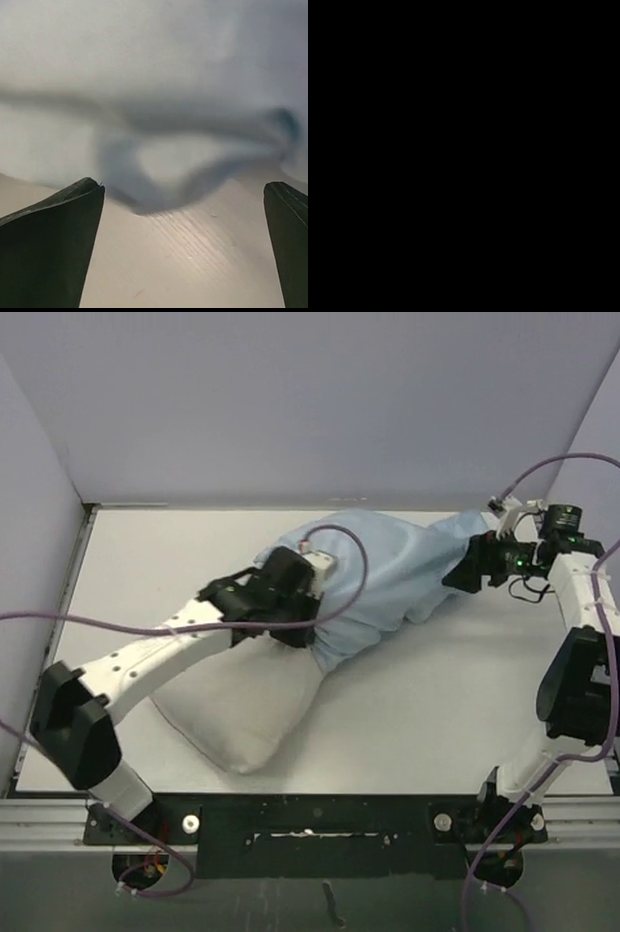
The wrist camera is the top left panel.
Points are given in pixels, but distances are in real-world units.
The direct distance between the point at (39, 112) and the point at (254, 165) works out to 7.5 inches.
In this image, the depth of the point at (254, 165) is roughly 11.8 inches.
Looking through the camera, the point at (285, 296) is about 4.5 inches away.
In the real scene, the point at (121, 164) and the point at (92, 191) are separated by 3.5 inches, point to point.
